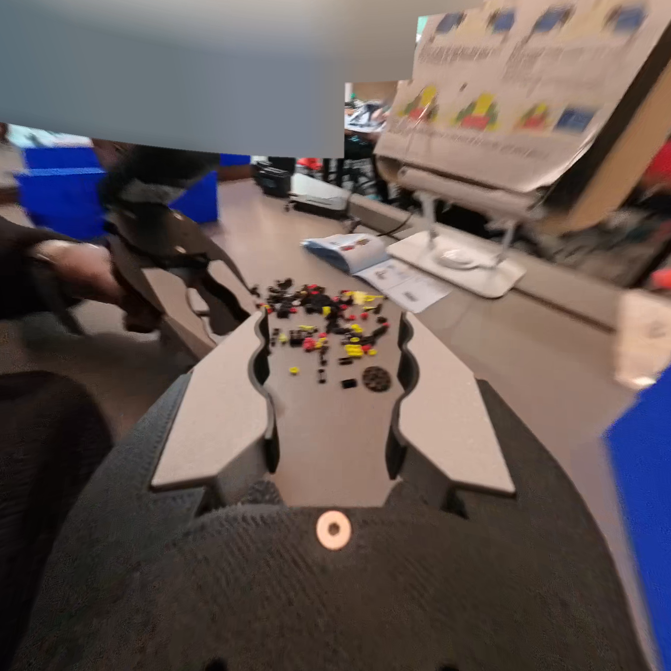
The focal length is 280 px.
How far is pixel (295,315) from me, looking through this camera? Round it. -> 37 cm
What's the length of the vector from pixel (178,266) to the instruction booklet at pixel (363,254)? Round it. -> 31 cm
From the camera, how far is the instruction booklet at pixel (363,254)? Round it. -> 48 cm
